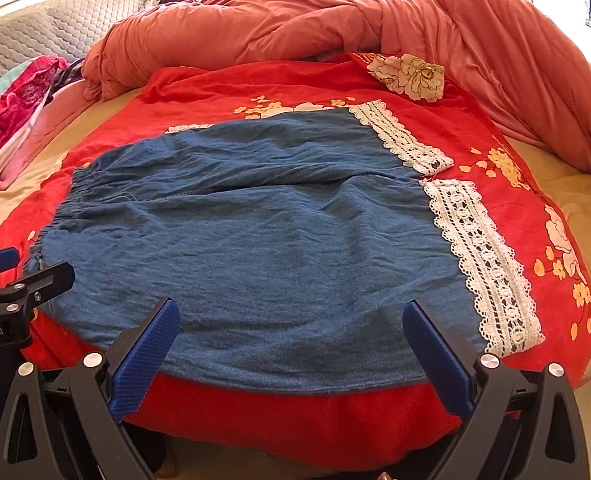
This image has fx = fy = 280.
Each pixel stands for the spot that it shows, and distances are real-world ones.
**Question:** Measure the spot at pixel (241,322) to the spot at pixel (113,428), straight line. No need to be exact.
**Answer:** 0.14 m or so.

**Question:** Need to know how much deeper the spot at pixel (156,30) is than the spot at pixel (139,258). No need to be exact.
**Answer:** 0.30 m behind.

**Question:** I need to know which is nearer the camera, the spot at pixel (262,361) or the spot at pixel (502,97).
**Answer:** The spot at pixel (262,361) sits closer.

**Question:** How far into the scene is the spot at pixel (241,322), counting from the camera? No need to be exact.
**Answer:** Roughly 0.18 m from the viewpoint.

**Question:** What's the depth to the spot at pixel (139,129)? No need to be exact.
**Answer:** 0.43 m.

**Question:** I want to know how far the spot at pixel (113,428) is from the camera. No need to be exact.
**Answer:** 0.04 m or so.

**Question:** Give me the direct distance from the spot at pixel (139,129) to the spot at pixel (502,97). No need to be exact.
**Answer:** 0.72 m

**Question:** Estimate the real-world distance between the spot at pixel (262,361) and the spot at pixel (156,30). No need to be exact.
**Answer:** It comes to 0.81 m.

